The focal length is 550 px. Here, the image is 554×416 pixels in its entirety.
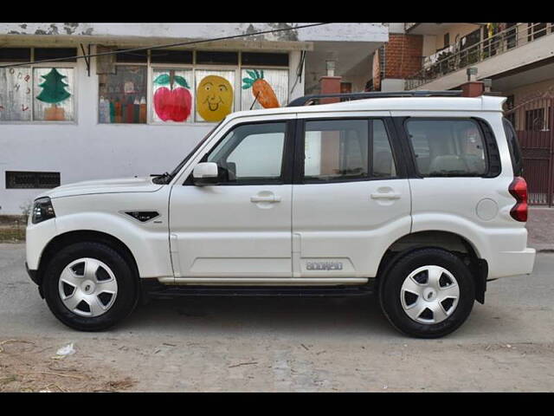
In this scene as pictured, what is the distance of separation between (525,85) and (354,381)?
60.3 feet

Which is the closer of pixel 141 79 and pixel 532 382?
pixel 532 382

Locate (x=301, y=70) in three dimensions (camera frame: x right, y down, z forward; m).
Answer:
(0.54, -2.99, 12.04)

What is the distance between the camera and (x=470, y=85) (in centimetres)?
1076

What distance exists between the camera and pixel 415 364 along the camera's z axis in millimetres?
4195

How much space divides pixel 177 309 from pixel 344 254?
6.38 feet

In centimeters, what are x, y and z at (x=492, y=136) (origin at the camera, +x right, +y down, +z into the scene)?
(184, -61, 472)

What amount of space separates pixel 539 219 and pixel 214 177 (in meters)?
9.55

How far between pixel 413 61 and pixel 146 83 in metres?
15.3

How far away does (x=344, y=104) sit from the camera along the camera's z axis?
4.79 m

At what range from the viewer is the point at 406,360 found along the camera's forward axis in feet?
14.0

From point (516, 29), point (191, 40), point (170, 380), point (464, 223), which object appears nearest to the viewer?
point (170, 380)

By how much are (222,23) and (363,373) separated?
349 inches

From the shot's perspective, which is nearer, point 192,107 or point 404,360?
point 404,360

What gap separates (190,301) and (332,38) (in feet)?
25.0

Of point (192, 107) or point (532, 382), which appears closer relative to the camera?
point (532, 382)

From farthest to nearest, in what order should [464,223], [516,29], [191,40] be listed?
[516,29] → [191,40] → [464,223]

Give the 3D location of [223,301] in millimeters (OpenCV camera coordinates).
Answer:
(-570, 996, 5914)

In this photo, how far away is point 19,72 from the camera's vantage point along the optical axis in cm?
1209

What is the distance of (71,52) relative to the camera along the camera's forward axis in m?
12.0

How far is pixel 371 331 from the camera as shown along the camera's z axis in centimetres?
499

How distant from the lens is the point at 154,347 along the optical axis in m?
4.52

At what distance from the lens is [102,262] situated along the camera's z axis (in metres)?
4.71
